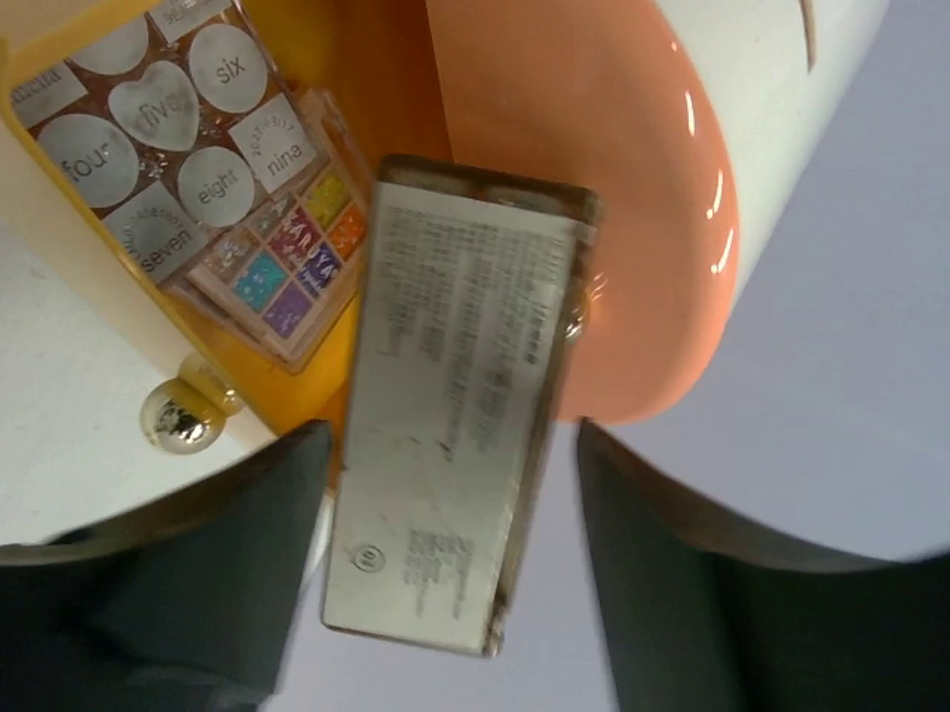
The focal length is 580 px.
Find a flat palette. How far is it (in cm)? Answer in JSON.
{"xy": [460, 371], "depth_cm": 13.1}
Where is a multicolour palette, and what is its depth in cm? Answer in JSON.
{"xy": [279, 270], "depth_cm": 19.6}
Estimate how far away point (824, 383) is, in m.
0.441
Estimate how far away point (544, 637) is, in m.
0.488
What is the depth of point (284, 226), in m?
0.190
